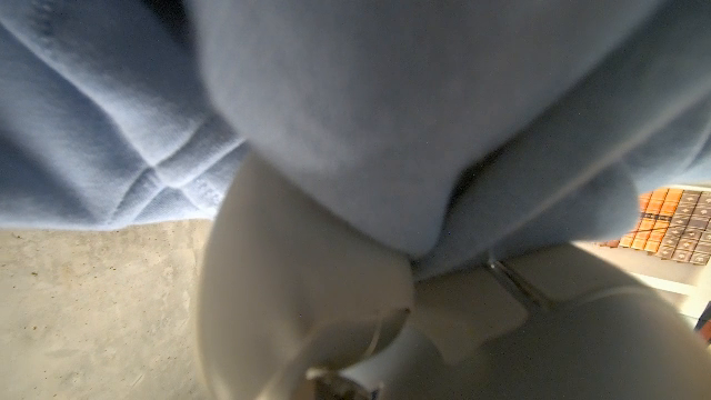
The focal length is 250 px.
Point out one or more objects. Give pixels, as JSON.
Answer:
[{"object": "hoodie", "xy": [367, 100]}]

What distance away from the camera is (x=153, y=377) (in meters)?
0.901

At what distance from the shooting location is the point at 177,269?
0.911 metres

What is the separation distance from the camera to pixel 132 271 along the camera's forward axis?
0.787 m

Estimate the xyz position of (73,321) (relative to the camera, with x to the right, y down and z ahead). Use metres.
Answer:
(-0.768, 0.288, 0.684)

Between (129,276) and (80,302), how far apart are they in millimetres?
115

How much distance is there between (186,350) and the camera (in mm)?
997

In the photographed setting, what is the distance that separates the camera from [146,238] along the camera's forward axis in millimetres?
804

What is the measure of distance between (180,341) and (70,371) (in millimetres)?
305

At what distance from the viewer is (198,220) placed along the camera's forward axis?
950 mm

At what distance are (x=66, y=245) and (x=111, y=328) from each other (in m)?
0.279

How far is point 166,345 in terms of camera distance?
3.023 feet

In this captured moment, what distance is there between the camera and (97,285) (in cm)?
71.6

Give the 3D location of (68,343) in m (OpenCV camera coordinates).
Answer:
(-0.779, 0.342, 0.680)
